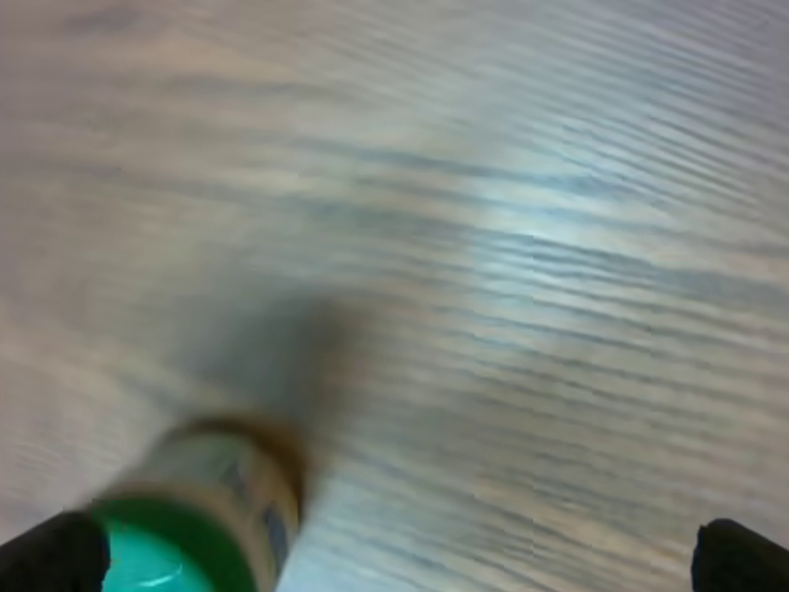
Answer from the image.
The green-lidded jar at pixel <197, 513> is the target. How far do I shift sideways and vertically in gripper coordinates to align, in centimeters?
5.8 cm to the left, 4.2 cm down
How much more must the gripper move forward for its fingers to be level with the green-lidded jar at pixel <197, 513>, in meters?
Approximately 0.054 m
